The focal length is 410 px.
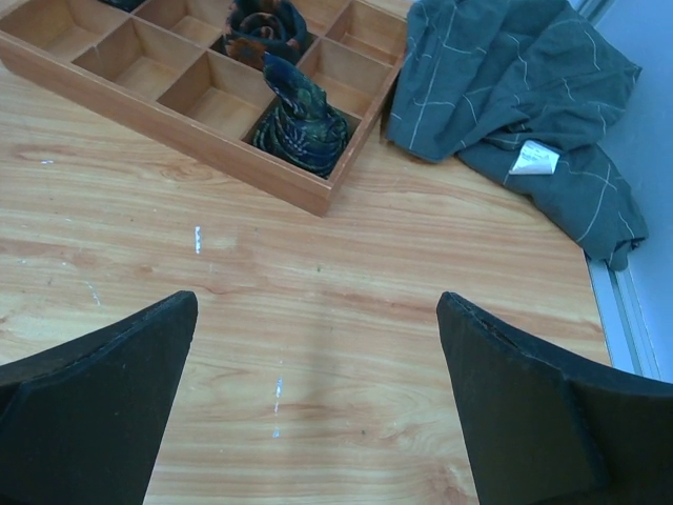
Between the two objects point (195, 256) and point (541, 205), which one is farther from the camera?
point (541, 205)

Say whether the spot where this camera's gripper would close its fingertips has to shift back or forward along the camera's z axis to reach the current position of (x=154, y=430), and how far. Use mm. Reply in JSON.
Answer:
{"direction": "back", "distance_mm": 32}

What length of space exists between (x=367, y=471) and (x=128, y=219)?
11.04 inches

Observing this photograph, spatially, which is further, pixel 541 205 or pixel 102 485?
pixel 541 205

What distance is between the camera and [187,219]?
14.19 inches

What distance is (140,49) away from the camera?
0.424 m

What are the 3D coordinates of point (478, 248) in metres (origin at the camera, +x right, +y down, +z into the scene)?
(0.141, -0.001, 0.396)

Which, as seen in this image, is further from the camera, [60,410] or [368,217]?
[368,217]

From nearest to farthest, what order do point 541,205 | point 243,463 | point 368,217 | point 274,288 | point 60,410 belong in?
1. point 60,410
2. point 243,463
3. point 274,288
4. point 368,217
5. point 541,205

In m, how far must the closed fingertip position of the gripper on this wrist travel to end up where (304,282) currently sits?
0.204

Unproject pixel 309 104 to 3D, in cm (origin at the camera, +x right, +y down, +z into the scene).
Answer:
(-2.0, -12.2, 34.5)

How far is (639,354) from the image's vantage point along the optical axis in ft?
1.276

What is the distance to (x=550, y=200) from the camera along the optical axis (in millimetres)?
411

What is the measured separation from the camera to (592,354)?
36.6 cm

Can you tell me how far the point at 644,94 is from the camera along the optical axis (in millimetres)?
474

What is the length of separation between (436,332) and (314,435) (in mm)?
132

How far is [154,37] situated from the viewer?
0.402 meters

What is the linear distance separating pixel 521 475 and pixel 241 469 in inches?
9.63

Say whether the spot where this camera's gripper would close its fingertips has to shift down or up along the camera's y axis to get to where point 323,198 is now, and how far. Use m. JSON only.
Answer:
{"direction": "up", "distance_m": 0.064}

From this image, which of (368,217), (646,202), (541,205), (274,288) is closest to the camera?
(274,288)

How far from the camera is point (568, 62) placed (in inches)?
18.17

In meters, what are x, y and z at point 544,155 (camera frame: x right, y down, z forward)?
(0.217, -0.097, 0.419)

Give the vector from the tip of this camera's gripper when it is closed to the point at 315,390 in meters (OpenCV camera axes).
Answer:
(-0.007, 0.089, 0.164)

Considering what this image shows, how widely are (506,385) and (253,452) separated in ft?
0.801

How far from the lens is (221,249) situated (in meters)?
0.353

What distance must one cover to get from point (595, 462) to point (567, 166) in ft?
1.394
